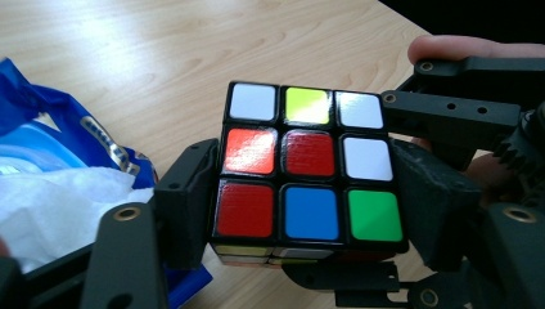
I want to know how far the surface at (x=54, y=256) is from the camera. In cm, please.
11.5

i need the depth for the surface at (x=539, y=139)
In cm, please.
9.2

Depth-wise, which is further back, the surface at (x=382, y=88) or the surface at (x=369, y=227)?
surface at (x=382, y=88)

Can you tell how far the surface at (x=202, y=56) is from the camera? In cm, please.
29.1

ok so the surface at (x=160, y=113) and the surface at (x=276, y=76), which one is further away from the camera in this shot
surface at (x=276, y=76)

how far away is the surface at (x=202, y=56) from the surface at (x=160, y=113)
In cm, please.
9.0

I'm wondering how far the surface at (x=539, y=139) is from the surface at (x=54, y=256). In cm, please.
18.7

